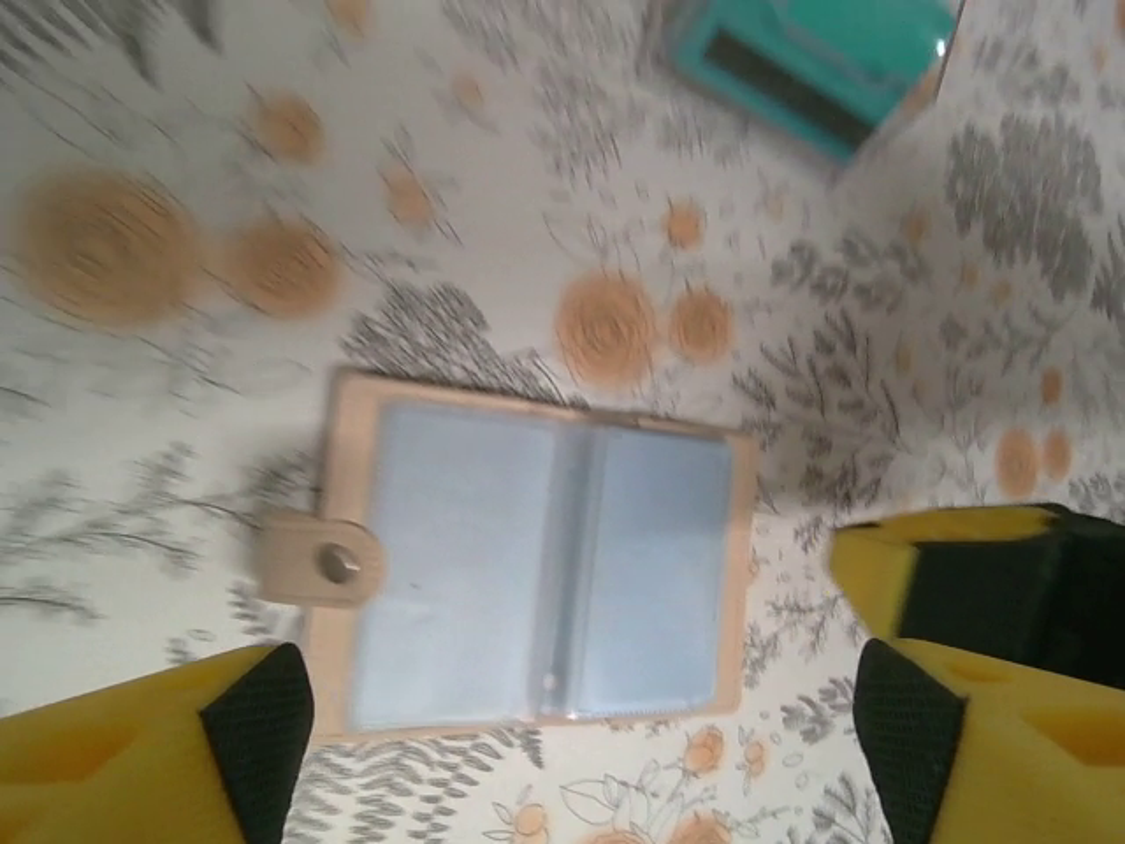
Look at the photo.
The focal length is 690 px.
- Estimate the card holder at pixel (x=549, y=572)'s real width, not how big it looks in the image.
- roughly 10.3 centimeters
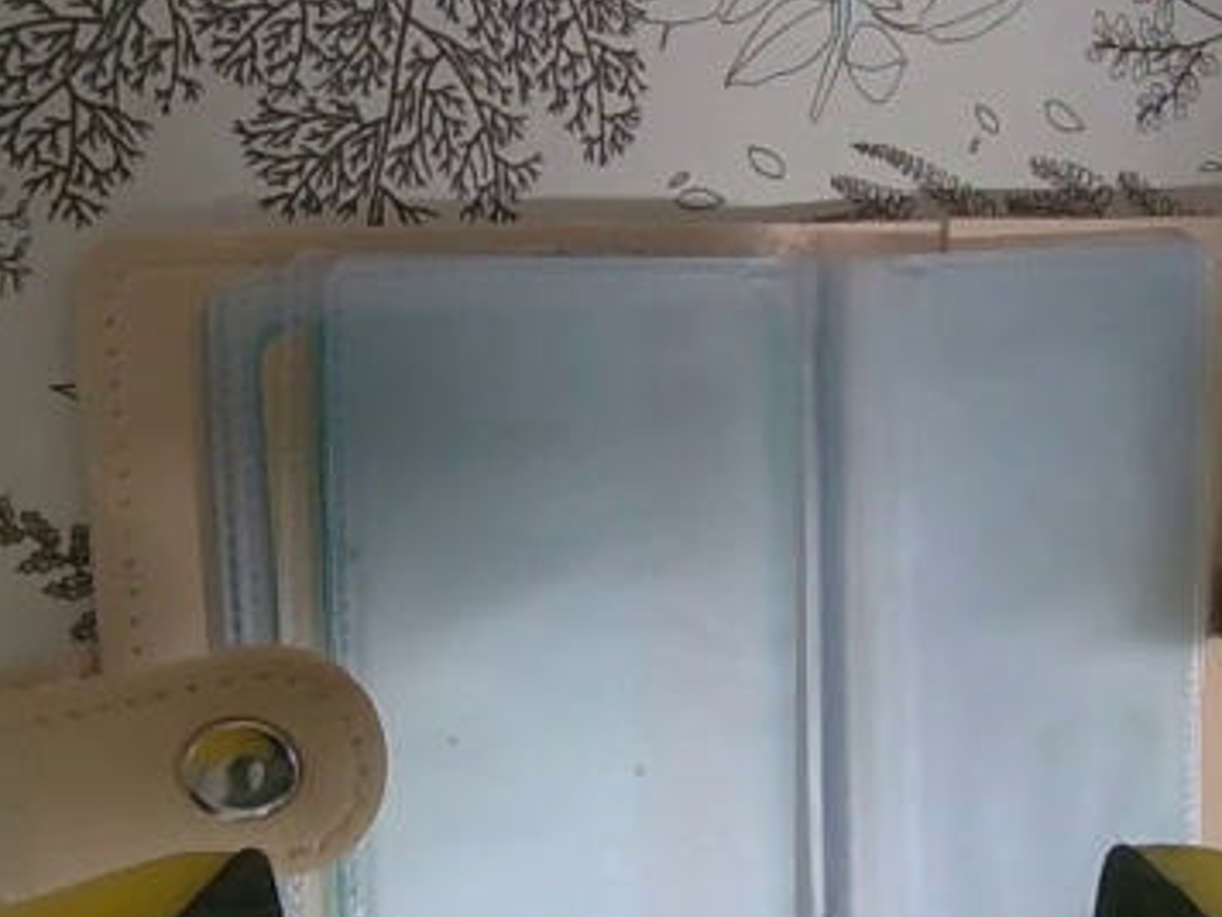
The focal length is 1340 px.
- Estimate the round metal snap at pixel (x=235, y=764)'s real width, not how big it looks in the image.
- roughly 1.0 centimeters
